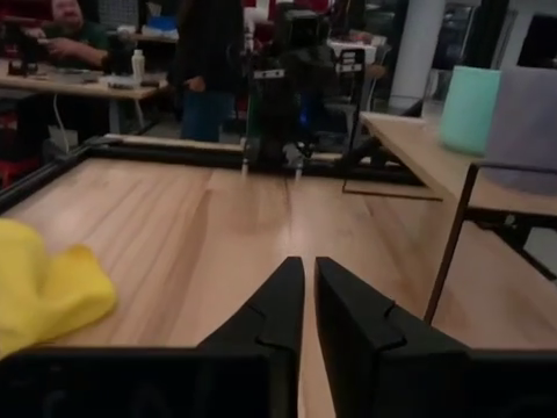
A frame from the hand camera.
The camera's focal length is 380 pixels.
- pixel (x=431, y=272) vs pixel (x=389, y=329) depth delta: 41 centimetres
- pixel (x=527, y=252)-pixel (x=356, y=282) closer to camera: pixel (x=356, y=282)
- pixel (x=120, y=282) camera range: 38 centimetres
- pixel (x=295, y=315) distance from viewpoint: 7 centimetres
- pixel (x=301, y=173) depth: 77 centimetres
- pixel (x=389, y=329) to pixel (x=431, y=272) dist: 45 centimetres
